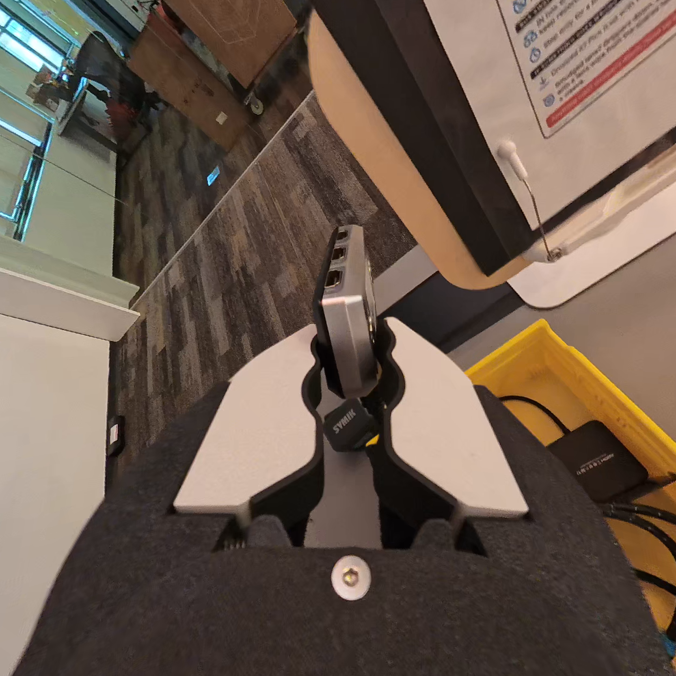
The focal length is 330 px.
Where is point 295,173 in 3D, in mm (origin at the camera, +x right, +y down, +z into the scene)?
(-262, -1043, 2133)

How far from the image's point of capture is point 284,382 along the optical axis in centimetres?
9.5

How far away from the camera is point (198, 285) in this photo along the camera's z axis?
250.7 cm

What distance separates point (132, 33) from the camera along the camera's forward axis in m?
5.137

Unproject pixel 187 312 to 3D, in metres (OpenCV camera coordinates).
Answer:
(-1.091, -0.182, 2.473)

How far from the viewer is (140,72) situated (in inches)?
91.51

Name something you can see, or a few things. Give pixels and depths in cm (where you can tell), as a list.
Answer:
- yellow bin (548,355)
- document stand (624,236): 34.2 cm
- black adapter box (594,460): 29.1 cm
- printed sheet (598,42): 19.0 cm
- black plug (345,426): 41.8 cm
- HDMI switch (345,316): 10.8 cm

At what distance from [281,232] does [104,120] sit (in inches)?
171.80

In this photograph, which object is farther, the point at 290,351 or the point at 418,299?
the point at 418,299

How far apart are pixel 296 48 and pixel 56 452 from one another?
3387mm

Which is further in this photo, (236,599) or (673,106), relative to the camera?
(673,106)

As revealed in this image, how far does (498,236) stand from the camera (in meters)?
0.256

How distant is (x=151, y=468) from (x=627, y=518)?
0.321 meters

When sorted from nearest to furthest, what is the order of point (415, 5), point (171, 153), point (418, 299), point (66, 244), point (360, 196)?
point (415, 5)
point (418, 299)
point (360, 196)
point (66, 244)
point (171, 153)

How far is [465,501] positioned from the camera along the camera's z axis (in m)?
0.061

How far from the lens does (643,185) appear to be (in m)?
0.231

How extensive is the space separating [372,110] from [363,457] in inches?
15.67

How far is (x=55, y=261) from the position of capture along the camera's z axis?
108.61 inches
